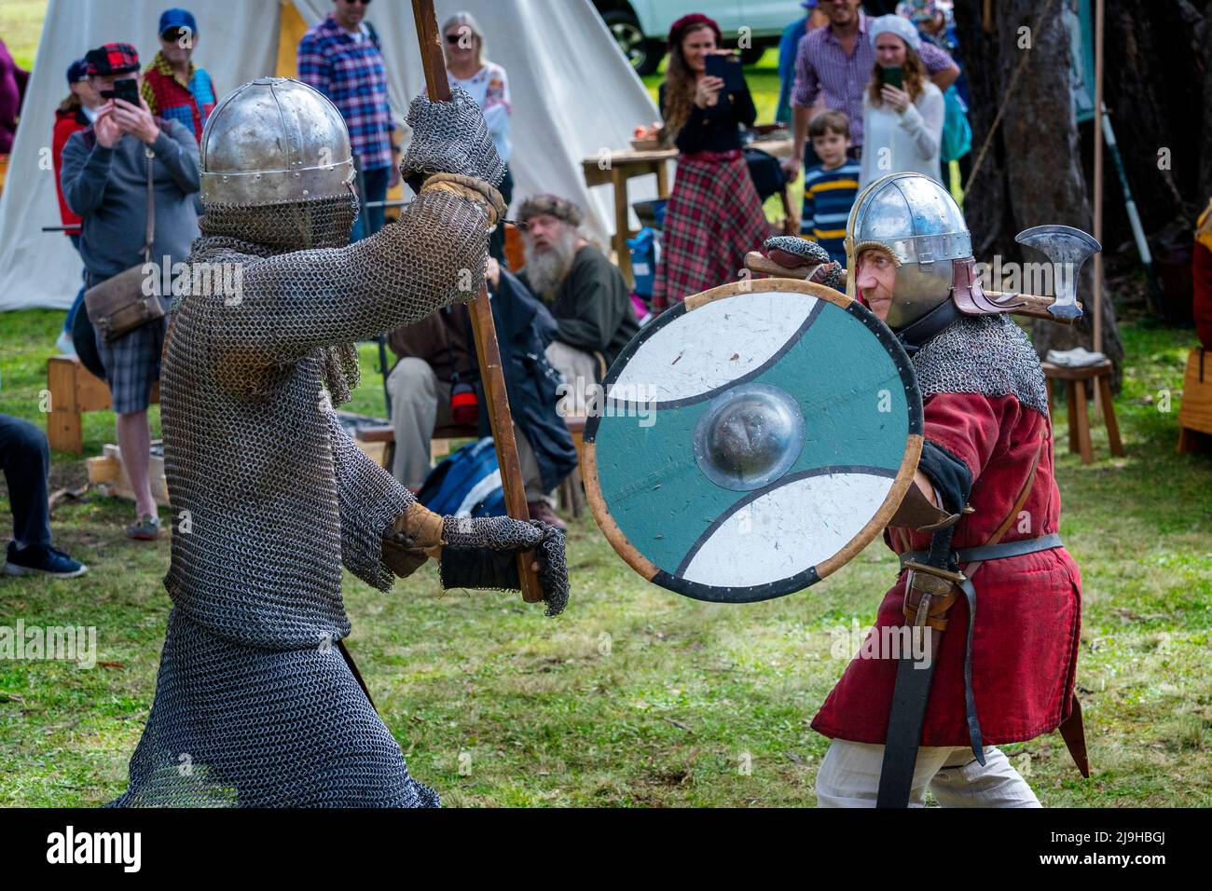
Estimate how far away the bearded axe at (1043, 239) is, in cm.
318.2
